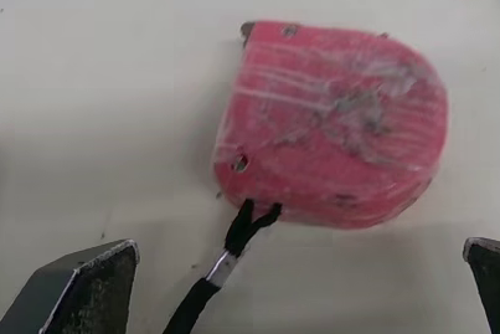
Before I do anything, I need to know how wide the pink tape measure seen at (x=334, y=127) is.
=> ~5.4 centimetres
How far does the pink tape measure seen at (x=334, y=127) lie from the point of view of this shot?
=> ~11.9 centimetres
